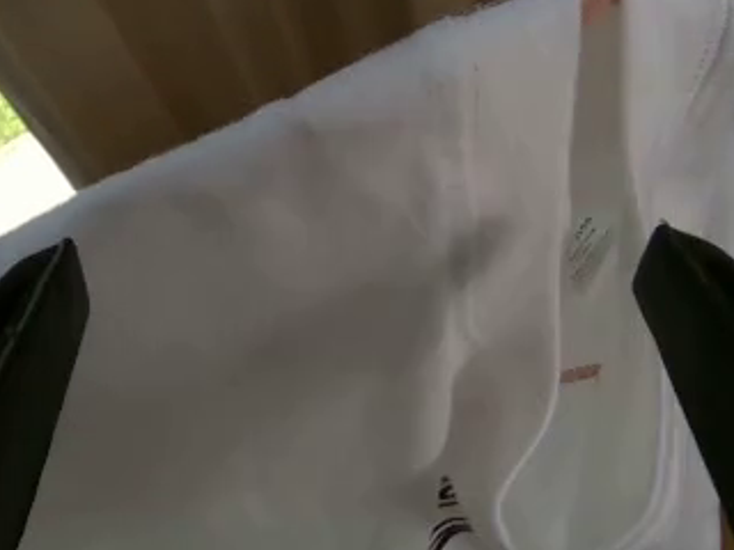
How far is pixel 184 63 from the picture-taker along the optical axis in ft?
2.45

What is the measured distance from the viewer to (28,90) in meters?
0.65

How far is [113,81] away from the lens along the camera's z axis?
2.361 ft

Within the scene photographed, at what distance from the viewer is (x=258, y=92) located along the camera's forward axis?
79.0cm

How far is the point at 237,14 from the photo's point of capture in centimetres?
71.5

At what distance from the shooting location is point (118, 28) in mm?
695

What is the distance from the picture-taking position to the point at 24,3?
615 mm
